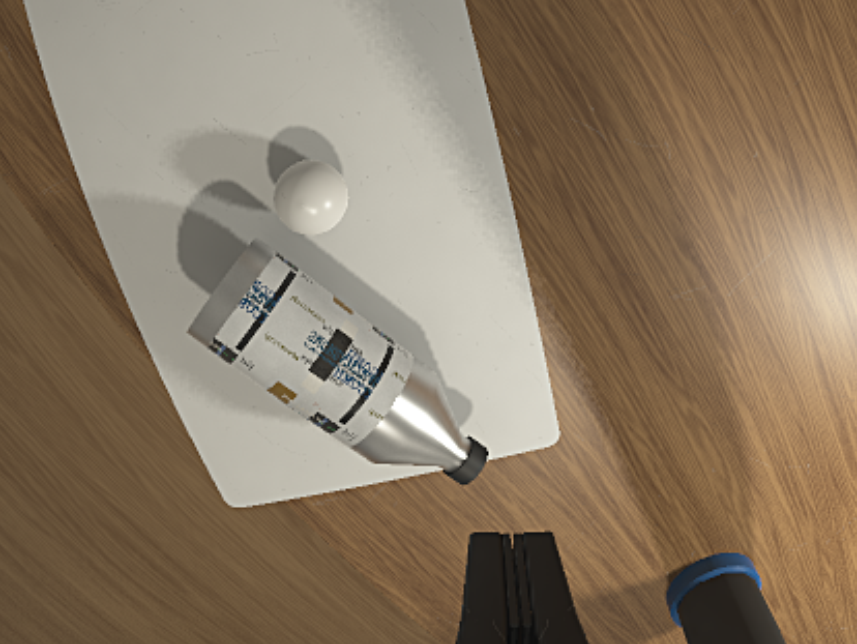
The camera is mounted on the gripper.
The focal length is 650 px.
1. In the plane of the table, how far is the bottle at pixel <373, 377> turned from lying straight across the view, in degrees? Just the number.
40
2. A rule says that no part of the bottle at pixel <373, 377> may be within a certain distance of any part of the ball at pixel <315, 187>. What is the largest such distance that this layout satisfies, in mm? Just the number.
16
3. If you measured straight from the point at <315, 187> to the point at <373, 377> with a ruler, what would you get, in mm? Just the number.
110
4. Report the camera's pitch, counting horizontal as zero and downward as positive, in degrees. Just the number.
66
